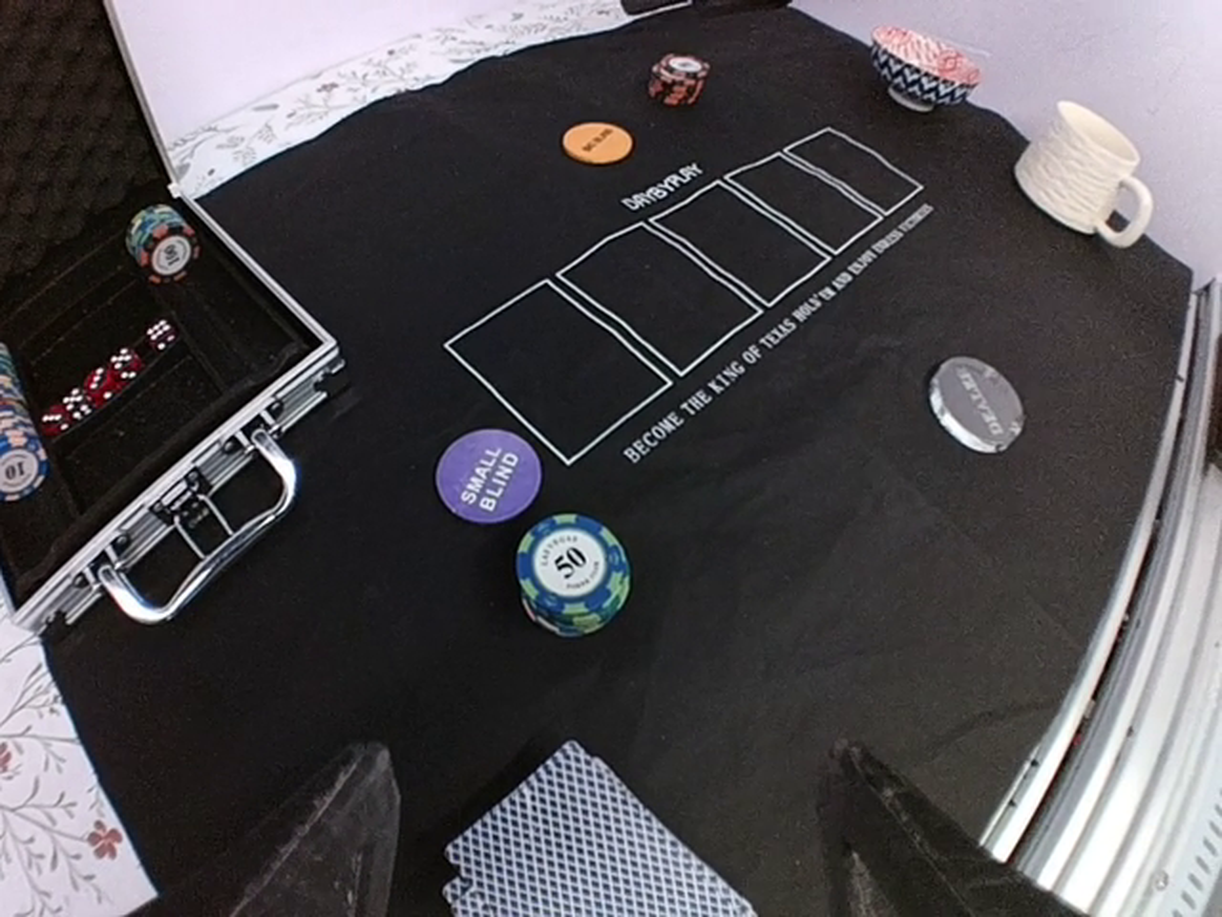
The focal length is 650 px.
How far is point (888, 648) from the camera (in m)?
0.26
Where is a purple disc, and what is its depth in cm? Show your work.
Pixel: (489, 472)
Opposite edges: (436, 476), (541, 476)
Size in the image = 541 - 436 = 105 px
Real size ≈ 4.7 cm
Distance from the camera = focal length · real size / size in the image = 650 · 4.7 / 105 = 29.1 cm
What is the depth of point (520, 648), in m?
0.25
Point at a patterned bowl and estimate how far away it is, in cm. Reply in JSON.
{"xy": [927, 75], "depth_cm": 46.7}
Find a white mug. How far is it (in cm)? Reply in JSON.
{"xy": [1072, 170], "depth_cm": 41.7}
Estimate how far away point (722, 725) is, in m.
0.24
